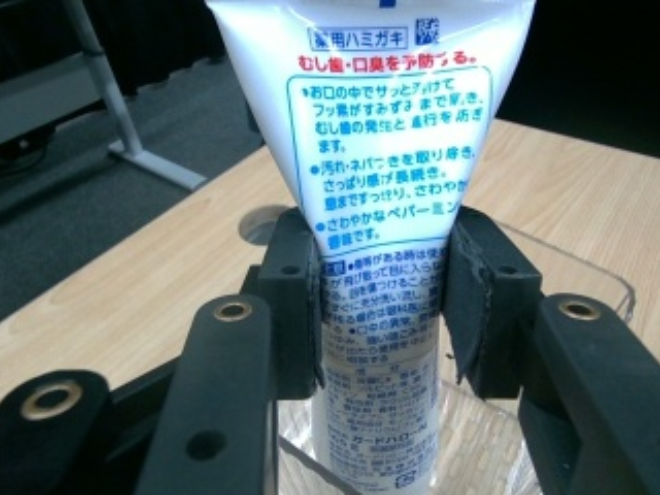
The difference in camera distance, point (159, 124) minus point (256, 209), is 135.2 centimeters.
Point (434, 227) appears at a camera distance of 9.3 centimeters.
Out of point (217, 46) and point (388, 240), closest to the camera is point (388, 240).
A string stretched from point (256, 209) to point (434, 227) would measure 27.9 centimeters.
Measured from the camera, point (479, 361) is 8.3 centimeters away.
Point (537, 221) is at a depth of 33.0 centimeters.
The direct distance between point (537, 221) and point (479, 361) works out to 28.1 centimeters.
